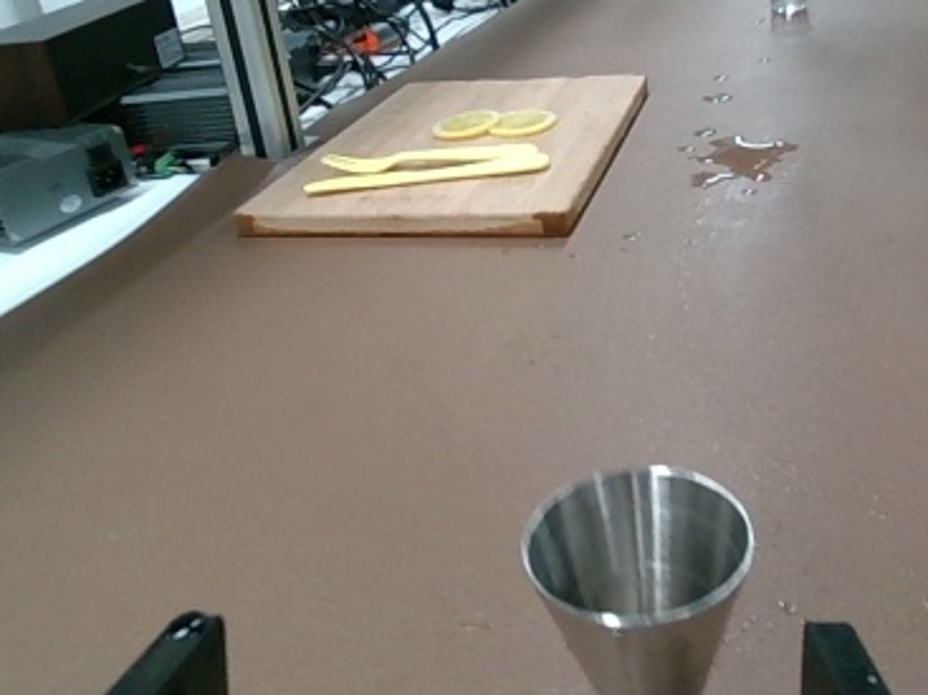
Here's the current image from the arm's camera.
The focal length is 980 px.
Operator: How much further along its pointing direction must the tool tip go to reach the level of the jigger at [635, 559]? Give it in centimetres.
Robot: 5.4 centimetres
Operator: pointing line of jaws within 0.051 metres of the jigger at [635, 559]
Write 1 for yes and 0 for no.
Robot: 1
